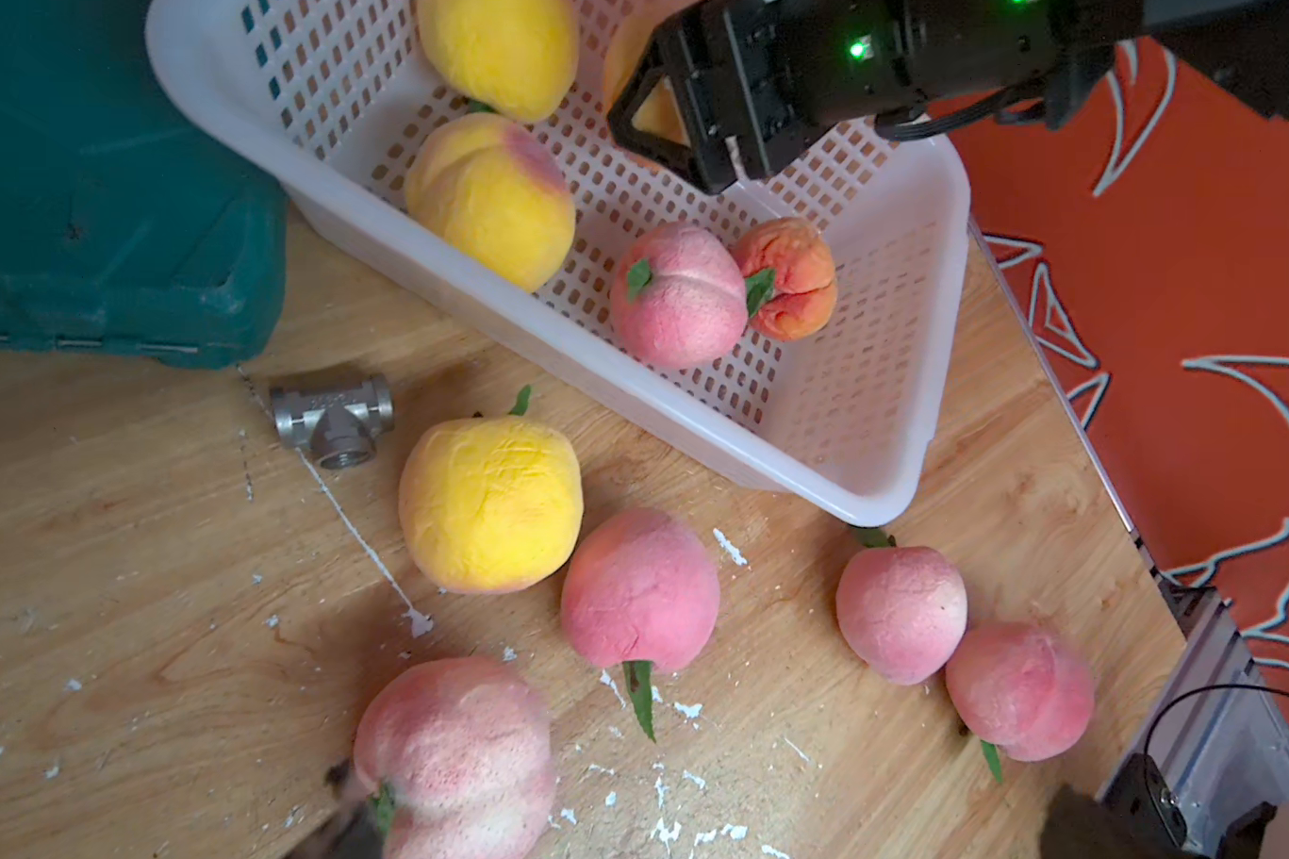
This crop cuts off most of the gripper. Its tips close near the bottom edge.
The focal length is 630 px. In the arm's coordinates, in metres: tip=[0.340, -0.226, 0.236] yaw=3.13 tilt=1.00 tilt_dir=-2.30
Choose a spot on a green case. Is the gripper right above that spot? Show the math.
Green case: at (4, 141)
Going straight down, the gripper lands at: (278, 704)
Gap right in the picture ≈ -0.103 m
Gap up in the picture ≈ 0.179 m
Picture right, in the arm's axes = (cos(yaw), sin(yaw)) = (cos(3.13), sin(3.13)) = (-1.000, 0.012)
Picture up, in the arm's axes = (-sin(yaw), cos(yaw)) = (-0.012, -1.000)
Move = gap right × picture right + gap up × picture up = -0.103 × (-1.000, 0.012) + 0.179 × (-0.012, -1.000) = (0.101, -0.180) m
New position = tip + move = (0.340, -0.226) + (0.101, -0.180) = (0.441, -0.406) m
Length of the move = √(0.101² + (-0.180)²) = 0.206 m
Lined up (within 0.02 m)? 0.206 ≥ 0.02, so no
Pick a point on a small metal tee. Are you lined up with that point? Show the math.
Small metal tee: at (333, 421)
Going straight down, the gripper lands at: (278, 704)
Gap right in the picture ≈ 0.006 m
Gap up in the picture ≈ 0.108 m
Picture right, in the arm's axes = (cos(yaw), sin(yaw)) = (cos(3.13), sin(3.13)) = (-1.000, 0.012)
Picture up, in the arm's axes = (-sin(yaw), cos(yaw)) = (-0.012, -1.000)
Move = gap right × picture right + gap up × picture up = 0.006 × (-1.000, 0.012) + 0.108 × (-0.012, -1.000) = (-0.007, -0.108) m
New position = tip + move = (0.340, -0.226) + (-0.007, -0.108) = (0.333, -0.334) m
Length of the move = √((-0.007)² + (-0.108)²) = 0.108 m
Lined up (within 0.02 m)? 0.108 ≥ 0.02, so no
